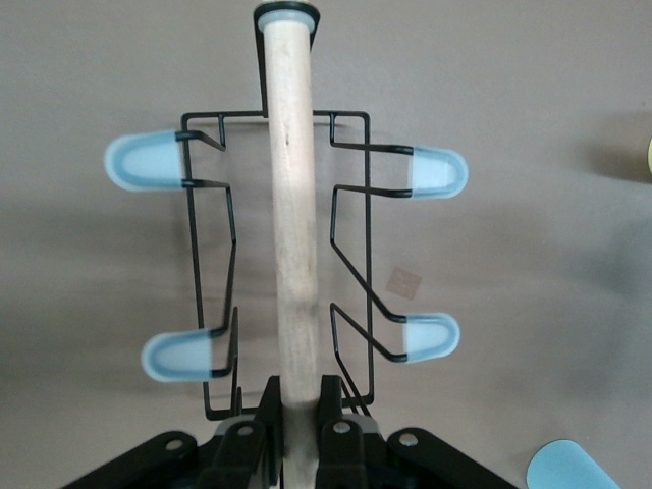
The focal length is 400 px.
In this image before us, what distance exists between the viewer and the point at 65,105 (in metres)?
0.282

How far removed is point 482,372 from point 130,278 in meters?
0.337

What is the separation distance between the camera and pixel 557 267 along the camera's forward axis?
38.9 cm

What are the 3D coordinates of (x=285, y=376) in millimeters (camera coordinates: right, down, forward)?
(-15, 45, 139)

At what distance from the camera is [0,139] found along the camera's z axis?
27.8 centimetres

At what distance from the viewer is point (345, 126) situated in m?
0.323

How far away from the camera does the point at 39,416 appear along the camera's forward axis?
31.9 centimetres

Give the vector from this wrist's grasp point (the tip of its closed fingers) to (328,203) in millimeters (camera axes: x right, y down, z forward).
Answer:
(10, -100, 164)

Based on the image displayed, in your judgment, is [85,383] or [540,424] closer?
[85,383]

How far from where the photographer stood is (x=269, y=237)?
1.077ft

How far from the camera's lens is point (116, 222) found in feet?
0.996

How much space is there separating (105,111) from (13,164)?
7.5 centimetres

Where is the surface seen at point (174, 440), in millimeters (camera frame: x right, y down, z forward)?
(-44, 54, 110)

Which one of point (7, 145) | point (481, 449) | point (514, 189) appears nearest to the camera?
point (7, 145)

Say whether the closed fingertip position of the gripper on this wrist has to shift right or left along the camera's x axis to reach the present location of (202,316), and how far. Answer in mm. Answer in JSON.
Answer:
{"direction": "left", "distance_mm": 94}

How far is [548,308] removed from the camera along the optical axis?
0.395m

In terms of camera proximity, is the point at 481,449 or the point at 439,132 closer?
the point at 439,132

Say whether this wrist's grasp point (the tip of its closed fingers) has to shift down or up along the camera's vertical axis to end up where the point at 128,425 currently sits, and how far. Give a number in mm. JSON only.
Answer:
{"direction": "down", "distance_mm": 89}

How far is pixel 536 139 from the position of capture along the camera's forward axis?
1.179 feet

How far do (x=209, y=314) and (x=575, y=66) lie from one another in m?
0.391

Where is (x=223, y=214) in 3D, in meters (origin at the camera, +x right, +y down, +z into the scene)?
(-0.085, -0.028, 0.318)

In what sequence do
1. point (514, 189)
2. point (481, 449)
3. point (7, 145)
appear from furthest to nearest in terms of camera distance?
point (481, 449) > point (514, 189) > point (7, 145)

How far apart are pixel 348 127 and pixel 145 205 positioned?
173mm

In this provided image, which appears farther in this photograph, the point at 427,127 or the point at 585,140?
the point at 585,140

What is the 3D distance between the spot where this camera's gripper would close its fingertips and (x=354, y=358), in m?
0.202

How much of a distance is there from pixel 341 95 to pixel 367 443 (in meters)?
0.271

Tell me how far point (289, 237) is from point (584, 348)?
415 millimetres
